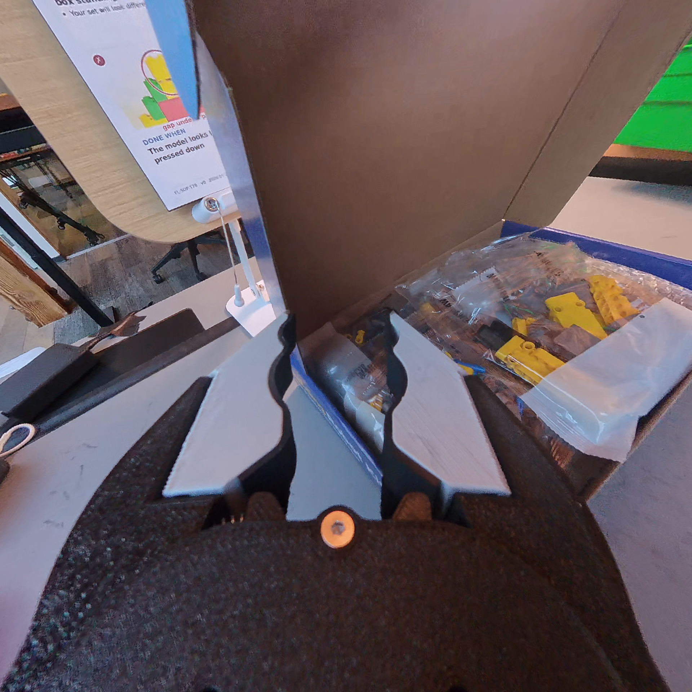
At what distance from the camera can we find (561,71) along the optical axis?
0.203 m

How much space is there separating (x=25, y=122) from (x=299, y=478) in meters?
1.722

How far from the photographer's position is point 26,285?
5.894 ft

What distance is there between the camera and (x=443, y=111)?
166 mm

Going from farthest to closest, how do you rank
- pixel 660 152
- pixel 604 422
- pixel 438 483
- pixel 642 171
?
pixel 642 171, pixel 660 152, pixel 604 422, pixel 438 483

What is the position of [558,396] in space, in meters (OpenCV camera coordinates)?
(0.138, 0.033, 0.189)

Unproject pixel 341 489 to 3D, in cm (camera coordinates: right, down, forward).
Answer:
(-0.3, 11.1, 22.4)

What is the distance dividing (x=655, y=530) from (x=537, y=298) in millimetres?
170

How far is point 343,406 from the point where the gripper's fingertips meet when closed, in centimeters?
10.5

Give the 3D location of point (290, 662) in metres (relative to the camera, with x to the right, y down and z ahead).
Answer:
(-0.007, 0.042, 0.038)

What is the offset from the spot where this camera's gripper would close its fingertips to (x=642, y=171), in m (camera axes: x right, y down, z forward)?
(0.501, -0.281, 0.338)

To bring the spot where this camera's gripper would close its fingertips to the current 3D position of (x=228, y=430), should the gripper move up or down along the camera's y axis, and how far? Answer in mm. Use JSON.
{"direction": "down", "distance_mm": 36}

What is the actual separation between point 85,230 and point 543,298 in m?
4.083

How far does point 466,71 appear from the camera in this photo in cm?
15.6

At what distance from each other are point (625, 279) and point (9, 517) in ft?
1.907

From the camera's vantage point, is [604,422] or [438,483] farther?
[604,422]

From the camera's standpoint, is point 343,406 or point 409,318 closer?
point 343,406

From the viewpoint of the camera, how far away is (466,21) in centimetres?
13.6

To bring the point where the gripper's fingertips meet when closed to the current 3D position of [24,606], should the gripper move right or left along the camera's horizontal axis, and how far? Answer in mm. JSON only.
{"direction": "left", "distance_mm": 228}

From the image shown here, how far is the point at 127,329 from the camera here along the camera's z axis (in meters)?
0.445

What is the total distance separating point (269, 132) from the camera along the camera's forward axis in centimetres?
12.0

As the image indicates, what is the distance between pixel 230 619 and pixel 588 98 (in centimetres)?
37.2

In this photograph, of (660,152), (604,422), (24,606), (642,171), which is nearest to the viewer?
(604,422)

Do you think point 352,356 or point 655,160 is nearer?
point 352,356

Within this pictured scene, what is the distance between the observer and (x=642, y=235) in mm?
379

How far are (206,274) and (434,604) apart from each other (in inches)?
92.73

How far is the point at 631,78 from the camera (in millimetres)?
223
